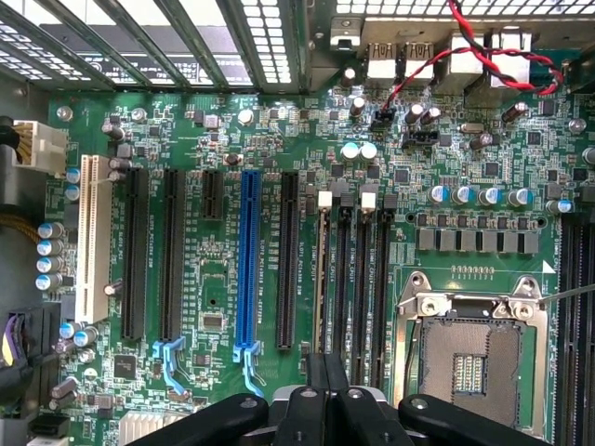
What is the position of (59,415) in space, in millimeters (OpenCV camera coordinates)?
(-131, 104, 199)

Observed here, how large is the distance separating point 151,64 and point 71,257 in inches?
4.51

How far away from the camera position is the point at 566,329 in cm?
18.0

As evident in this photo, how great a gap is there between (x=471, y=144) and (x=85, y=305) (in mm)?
215

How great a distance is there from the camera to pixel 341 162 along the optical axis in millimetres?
193

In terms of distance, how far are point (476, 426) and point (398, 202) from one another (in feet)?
0.408

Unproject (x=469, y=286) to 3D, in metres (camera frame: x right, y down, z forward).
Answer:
(0.090, 0.031, 0.189)

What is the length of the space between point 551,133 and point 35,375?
0.293 meters

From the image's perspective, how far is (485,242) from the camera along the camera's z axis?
183 millimetres

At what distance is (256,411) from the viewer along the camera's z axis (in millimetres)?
89

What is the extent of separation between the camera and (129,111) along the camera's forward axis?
199 millimetres

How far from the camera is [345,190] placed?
0.189 meters

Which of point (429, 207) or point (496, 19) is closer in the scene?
point (496, 19)

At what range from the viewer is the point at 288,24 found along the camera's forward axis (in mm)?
128

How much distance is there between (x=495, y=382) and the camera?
0.187 m

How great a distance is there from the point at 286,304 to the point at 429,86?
136 millimetres

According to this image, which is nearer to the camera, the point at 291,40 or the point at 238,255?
the point at 291,40

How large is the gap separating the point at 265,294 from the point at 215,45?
0.136 meters

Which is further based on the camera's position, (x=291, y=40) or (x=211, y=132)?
(x=211, y=132)

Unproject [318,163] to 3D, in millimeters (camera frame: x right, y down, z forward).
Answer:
(11, -34, 194)

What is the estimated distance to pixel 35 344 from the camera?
18.1 centimetres
